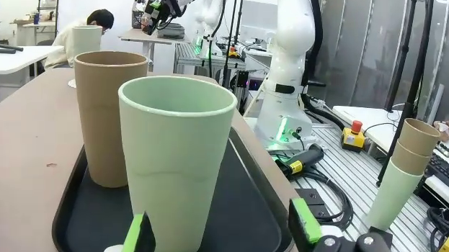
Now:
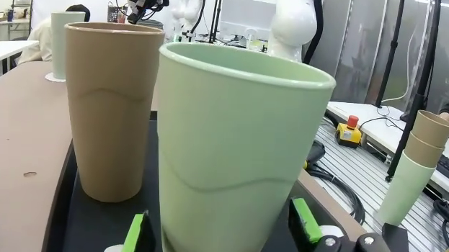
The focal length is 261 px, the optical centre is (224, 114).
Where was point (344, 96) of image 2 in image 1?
[366, 99]
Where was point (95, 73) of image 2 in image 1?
[95, 94]
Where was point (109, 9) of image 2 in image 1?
[133, 12]
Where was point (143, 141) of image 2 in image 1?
hidden
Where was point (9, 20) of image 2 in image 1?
[35, 23]
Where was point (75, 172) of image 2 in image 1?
[86, 164]
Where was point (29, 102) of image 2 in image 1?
[54, 107]
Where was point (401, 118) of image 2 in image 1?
hidden
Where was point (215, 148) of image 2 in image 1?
[143, 149]
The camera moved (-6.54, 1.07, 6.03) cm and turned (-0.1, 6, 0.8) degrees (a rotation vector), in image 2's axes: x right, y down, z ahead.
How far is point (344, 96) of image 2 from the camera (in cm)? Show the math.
In image 1: (366, 99)
Lens distortion: too large to triangulate
Estimated depth ~ 312.0 cm
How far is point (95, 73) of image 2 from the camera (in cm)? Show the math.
In image 1: (95, 94)
Lens distortion: too large to triangulate
Estimated depth ~ 16.8 cm
